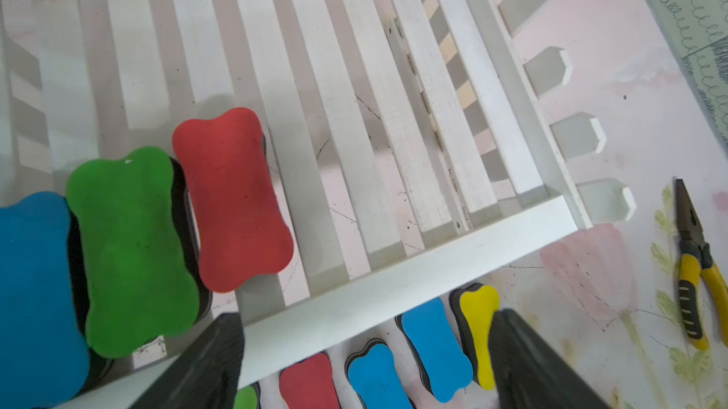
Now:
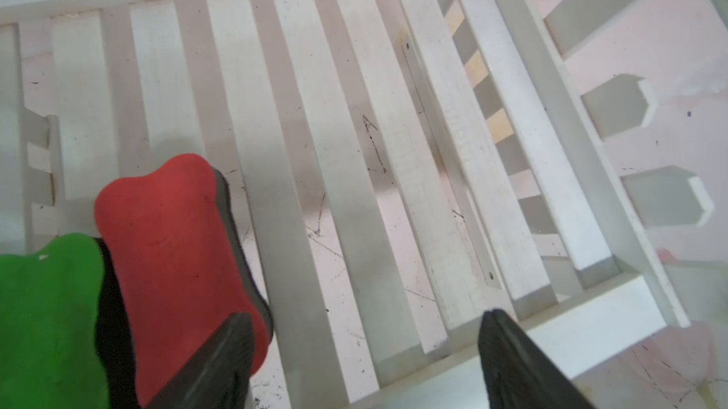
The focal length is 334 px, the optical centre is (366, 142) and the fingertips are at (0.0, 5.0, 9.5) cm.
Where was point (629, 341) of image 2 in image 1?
[551, 240]
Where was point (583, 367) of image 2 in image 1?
[515, 256]
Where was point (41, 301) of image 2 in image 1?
[129, 191]
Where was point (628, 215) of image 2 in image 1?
[554, 151]
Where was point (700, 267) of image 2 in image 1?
[598, 182]
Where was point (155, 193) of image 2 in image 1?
[217, 133]
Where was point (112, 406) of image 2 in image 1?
[186, 263]
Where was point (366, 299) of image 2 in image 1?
[362, 210]
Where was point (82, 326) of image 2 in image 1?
[161, 208]
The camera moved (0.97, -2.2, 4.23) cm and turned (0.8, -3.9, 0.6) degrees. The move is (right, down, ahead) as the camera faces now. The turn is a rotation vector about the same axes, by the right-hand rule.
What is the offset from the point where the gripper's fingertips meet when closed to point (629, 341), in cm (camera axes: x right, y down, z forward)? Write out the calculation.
Match in image 1: (551, 240)
Lens distortion: small
With the camera's turn undone = (551, 240) rotated by (-0.8, 3.9, -0.6) degrees = (584, 247)
Parallax in y = 247 - 341 = -94 px
Pixels from centre = 247 - 142 = 105 px
Depth = (focal length * move down - pixels from centre * move ahead) / parallax = (334 * (-2.2) - 105 * 4.23) / (-94) = (-734.8 - 444.15) / (-94) = -1178.95 / (-94) = 12.5 cm
Right of the camera ~ 9.9 cm
Down from the camera ~ 7.0 cm
From the fingertips = (right, down, depth) - fingertips = (9.9, 7.0, 12.5) - (0.0, 5.0, 9.5) = (9.9, 2.0, 3.0) cm
Between the fingers? no
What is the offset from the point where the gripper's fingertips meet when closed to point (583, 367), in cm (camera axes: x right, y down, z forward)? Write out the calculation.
Match in image 1: (515, 256)
Lens distortion: small
With the camera's turn undone = (515, 256) rotated by (-0.8, 3.9, -0.6) degrees = (545, 263)
Parallax in y = 263 - 367 = -104 px
Pixels from centre = 263 - 142 = 121 px
Depth = (focal length * move down - pixels from centre * move ahead) / parallax = (334 * (-2.2) - 121 * 4.23) / (-104) = (-734.8 - 511.83) / (-104) = -1246.63 / (-104) = 12.0 cm
Right of the camera ~ 7.8 cm
Down from the camera ~ 7.6 cm
From the fingertips = (right, down, depth) - fingertips = (7.8, 7.6, 12.0) - (0.0, 5.0, 9.5) = (7.8, 2.6, 2.5) cm
Between the fingers? no
